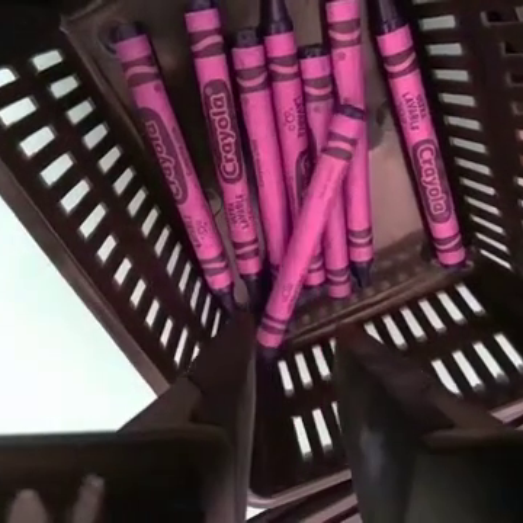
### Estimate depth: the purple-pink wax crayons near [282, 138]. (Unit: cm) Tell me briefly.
13.0 cm, roughly.

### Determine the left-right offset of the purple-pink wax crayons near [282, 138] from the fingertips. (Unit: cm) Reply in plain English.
For the purple-pink wax crayons near [282, 138]: 0.2 cm to the left.

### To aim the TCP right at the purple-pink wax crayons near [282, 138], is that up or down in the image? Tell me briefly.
Looks like up.

